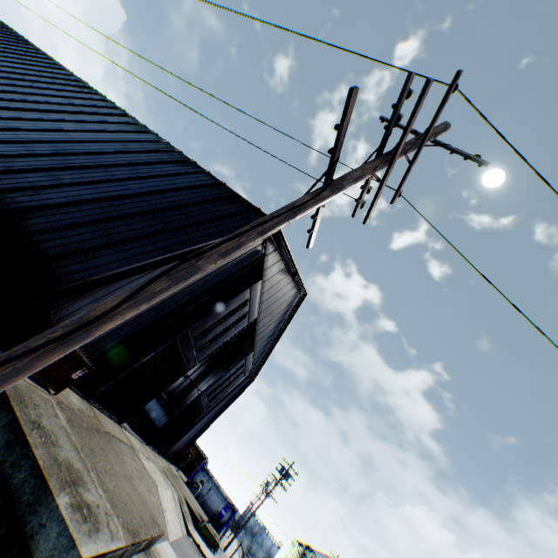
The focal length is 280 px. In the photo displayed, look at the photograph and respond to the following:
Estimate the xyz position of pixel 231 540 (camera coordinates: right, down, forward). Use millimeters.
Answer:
(-4540, 24949, 26656)

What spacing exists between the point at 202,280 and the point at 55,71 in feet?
78.1

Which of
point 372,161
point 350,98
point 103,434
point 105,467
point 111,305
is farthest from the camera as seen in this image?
point 103,434

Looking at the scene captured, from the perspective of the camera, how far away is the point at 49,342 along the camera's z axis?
1.90 metres

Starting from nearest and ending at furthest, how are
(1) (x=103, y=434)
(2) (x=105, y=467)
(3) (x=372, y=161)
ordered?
(3) (x=372, y=161) < (2) (x=105, y=467) < (1) (x=103, y=434)

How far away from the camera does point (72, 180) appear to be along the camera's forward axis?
12.0 meters

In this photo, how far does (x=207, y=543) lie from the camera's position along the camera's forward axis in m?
20.8

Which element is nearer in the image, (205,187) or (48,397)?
(48,397)

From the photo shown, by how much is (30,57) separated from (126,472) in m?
32.5

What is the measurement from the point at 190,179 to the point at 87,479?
1331cm

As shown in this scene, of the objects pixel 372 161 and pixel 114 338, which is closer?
pixel 372 161

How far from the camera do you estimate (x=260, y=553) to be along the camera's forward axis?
66438 mm

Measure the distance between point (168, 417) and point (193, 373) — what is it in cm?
608

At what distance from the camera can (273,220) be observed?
3041 mm

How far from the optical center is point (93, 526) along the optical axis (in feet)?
17.6

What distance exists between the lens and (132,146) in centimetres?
1614

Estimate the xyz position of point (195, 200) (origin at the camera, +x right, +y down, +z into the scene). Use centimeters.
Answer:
(-408, -387, 1369)

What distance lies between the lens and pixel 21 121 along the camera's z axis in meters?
14.6

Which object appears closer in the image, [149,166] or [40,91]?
[149,166]

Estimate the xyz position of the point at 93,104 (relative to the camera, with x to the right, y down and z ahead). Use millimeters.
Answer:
(-12928, -12198, 19469)

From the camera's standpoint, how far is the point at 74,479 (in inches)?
232

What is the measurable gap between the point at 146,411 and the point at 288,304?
684 inches

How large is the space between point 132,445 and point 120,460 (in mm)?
5382
